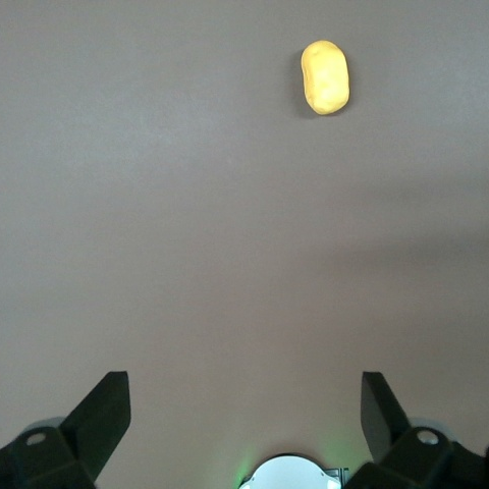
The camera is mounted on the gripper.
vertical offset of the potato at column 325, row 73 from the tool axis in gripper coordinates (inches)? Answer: Up: 10.0 inches
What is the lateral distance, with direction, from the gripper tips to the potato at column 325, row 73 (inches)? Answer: Right: 3.1 inches
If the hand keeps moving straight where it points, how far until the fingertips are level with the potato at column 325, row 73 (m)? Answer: 0.359 meters
